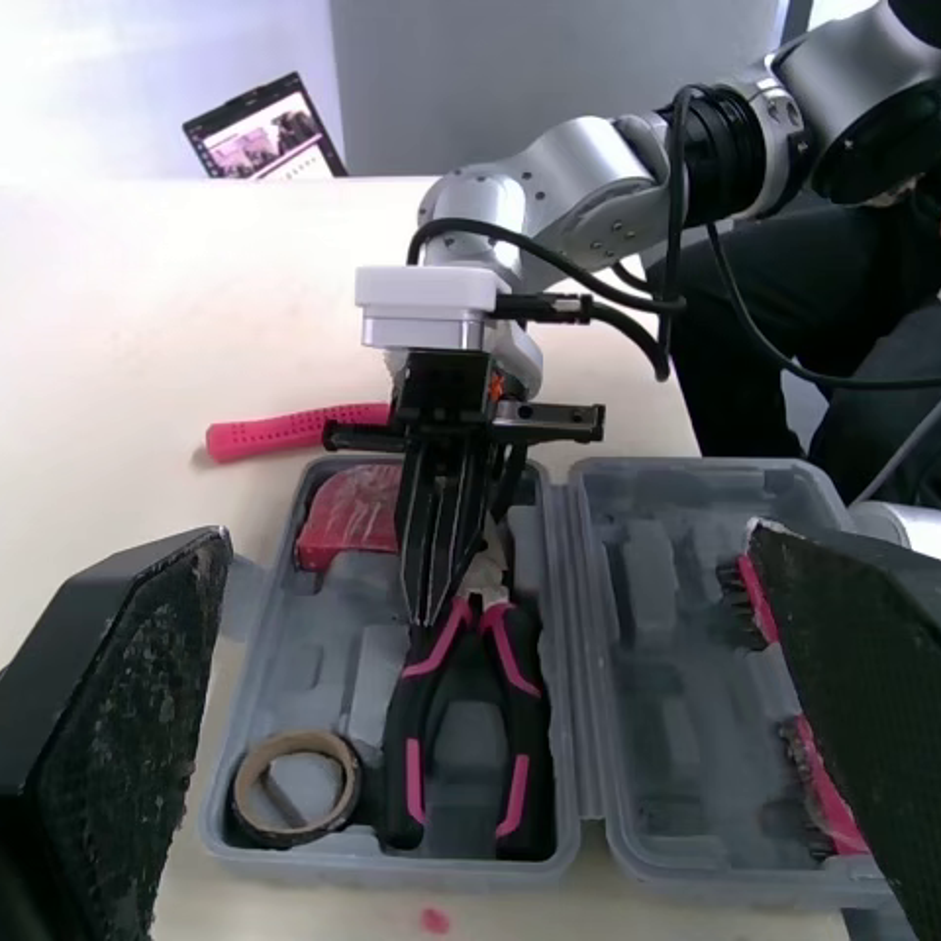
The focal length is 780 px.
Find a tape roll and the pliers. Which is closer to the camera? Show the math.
Tape roll: at (289, 743), depth: about 25.8 cm
Pliers: at (485, 618), depth: about 29.0 cm
Comparison: 25.8 < 29.0
Answer: tape roll
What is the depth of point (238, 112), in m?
0.944
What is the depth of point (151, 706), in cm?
7.4
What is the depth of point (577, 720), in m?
0.257
